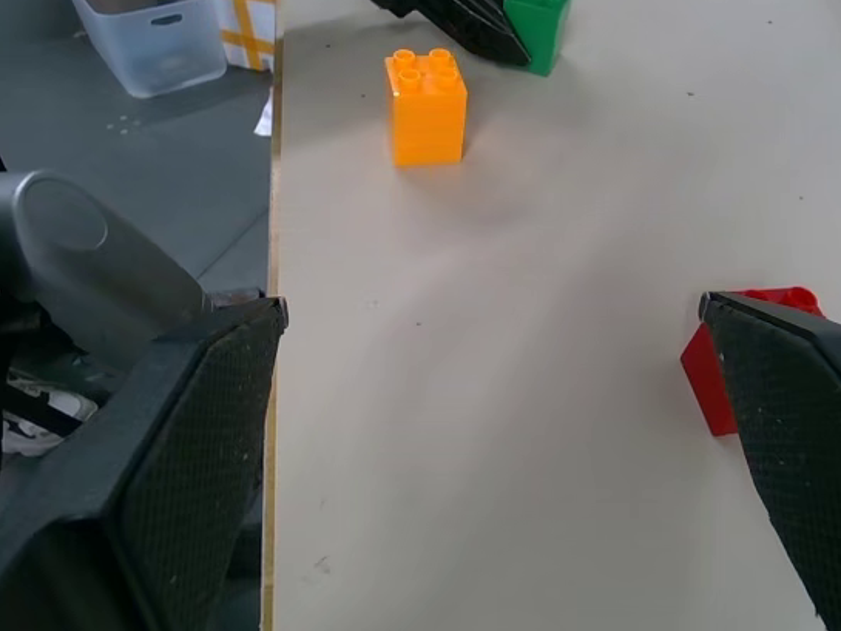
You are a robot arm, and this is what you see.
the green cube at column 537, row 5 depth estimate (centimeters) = 31.0
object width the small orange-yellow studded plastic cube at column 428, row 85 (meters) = 0.030
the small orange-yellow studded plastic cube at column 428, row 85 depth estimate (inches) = 10.1
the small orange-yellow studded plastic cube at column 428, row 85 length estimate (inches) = 1.8
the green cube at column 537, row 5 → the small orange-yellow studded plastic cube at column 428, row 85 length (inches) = 3.7
